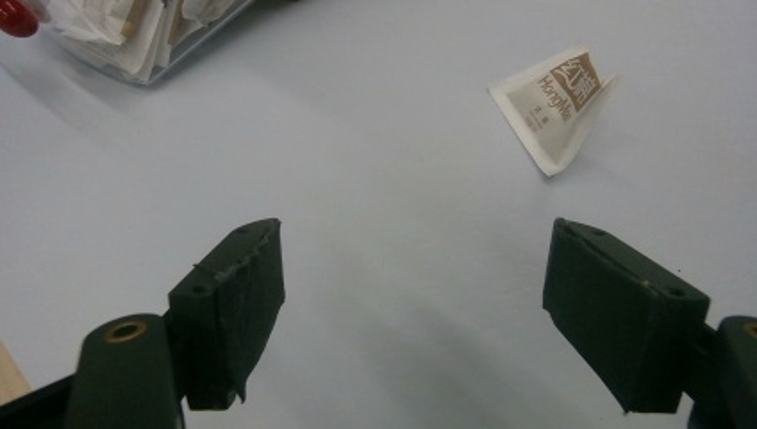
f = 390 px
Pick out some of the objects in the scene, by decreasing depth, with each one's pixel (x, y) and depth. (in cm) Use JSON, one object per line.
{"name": "clear plastic container", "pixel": [143, 52], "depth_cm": 19.6}
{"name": "white paper sugar packet", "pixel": [552, 106], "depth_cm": 18.2}

